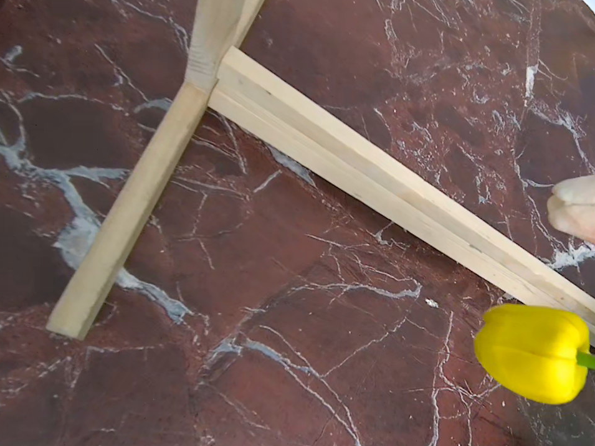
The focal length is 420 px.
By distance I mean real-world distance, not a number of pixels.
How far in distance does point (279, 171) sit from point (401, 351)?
0.439 ft

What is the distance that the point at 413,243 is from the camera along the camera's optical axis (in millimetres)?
288

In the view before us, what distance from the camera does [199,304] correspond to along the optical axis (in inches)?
9.31

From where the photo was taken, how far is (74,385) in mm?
213

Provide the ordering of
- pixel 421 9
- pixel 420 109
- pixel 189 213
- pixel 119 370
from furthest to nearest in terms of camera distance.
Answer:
pixel 421 9 → pixel 420 109 → pixel 189 213 → pixel 119 370

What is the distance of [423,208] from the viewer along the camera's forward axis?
0.251m

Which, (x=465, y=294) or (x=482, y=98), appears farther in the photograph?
(x=482, y=98)

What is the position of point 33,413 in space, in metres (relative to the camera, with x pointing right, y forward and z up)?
(-0.109, 0.206, -0.078)

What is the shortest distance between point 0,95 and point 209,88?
0.091 m

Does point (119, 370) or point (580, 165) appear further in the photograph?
point (580, 165)

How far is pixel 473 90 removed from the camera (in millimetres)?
344

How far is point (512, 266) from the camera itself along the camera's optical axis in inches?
10.33

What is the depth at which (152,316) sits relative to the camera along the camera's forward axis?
0.751ft

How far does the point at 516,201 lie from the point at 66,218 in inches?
12.32

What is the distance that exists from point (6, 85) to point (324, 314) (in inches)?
7.40

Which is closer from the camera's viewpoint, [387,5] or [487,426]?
[487,426]

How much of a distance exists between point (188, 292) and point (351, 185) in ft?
0.356

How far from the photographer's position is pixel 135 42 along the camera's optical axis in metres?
0.259

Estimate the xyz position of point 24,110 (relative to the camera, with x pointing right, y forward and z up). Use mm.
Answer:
(-124, 235, 49)

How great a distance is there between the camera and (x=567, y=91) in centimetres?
39.3

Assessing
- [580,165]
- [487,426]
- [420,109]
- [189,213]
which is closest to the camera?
[189,213]

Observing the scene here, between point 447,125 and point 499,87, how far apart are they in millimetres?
81

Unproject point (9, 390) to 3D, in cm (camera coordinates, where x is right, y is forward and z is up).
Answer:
(-11.8, 20.6, -6.8)
